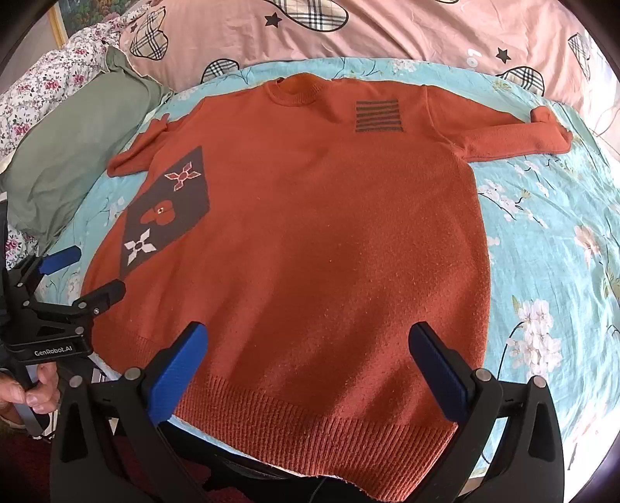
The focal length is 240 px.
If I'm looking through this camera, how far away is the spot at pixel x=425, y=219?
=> 0.193 metres from the camera.
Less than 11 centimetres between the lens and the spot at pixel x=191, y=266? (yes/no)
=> No.
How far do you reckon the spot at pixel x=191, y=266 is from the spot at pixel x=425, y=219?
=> About 0.228 metres.
